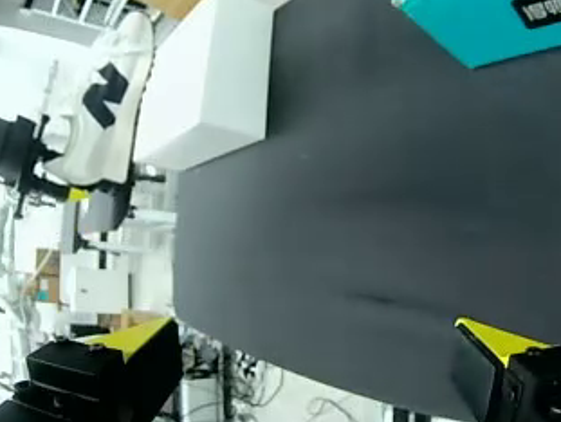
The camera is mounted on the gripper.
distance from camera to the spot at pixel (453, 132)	40.5 cm.
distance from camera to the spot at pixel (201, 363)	211.8 cm.
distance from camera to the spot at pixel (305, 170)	60.5 cm.
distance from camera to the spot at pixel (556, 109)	30.5 cm.
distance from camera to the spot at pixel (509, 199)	34.5 cm.
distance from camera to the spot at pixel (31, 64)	387.9 cm.
